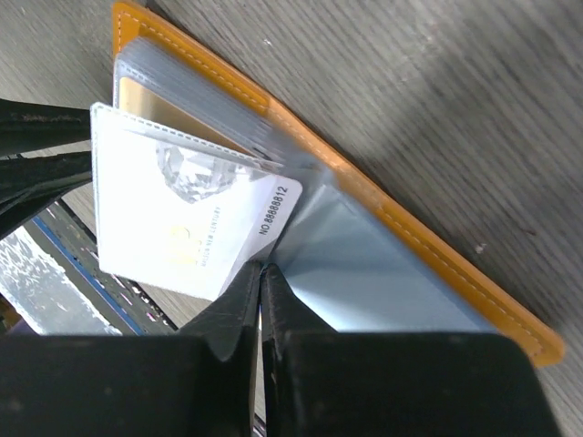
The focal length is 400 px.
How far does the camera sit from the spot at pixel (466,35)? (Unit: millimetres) 80mm.
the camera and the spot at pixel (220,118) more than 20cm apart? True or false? False.
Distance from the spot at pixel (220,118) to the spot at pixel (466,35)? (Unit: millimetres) 63mm.
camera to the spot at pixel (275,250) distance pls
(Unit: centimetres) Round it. 13cm.
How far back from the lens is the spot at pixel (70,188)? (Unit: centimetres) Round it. 16cm.
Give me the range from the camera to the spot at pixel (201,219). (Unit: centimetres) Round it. 13cm.
